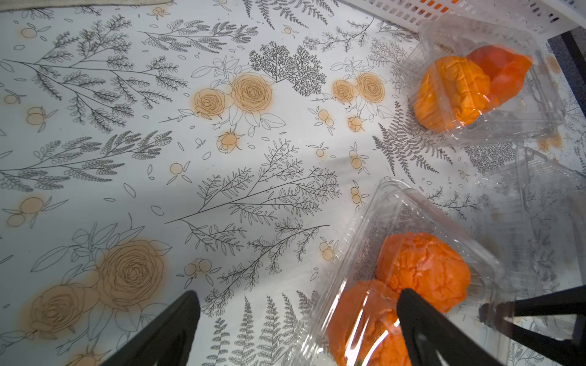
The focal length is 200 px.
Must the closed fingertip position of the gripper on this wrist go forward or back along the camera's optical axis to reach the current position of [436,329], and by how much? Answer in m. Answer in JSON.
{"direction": "back", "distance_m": 0.026}

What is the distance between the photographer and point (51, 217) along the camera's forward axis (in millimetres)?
141

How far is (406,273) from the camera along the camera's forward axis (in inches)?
6.38

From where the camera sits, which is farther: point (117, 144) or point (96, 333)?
point (117, 144)

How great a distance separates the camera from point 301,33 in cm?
24.0

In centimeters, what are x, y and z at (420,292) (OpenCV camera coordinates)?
(9.4, 7.8, 15.5)

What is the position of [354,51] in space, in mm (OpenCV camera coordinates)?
(73, -153, 258)

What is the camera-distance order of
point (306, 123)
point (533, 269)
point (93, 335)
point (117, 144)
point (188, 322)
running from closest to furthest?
point (188, 322) < point (93, 335) < point (117, 144) < point (306, 123) < point (533, 269)

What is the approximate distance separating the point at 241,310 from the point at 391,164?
0.204m

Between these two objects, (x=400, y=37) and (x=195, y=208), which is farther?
(x=400, y=37)

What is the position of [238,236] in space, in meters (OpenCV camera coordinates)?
(-0.048, 0.043, 0.172)

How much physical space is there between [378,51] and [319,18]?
0.281 feet

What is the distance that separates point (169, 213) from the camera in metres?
0.161

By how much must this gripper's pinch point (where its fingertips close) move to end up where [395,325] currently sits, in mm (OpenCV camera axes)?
(67, 41, 44)

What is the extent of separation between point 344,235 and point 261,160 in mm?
104

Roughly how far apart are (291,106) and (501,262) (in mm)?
307

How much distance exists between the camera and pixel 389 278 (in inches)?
6.55

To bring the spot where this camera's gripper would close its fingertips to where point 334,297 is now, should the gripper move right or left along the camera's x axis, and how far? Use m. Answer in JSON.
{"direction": "right", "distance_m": 0.034}

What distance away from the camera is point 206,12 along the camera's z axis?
210 mm

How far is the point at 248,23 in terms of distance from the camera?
22.1 cm

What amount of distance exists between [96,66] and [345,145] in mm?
231

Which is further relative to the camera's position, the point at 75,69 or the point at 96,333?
the point at 75,69

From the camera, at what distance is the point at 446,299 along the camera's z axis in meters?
0.152

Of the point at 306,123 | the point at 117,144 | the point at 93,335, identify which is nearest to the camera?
the point at 93,335

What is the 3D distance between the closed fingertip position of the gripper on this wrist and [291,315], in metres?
0.092

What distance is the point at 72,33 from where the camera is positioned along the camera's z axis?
0.556 feet

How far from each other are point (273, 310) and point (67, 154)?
0.190 metres
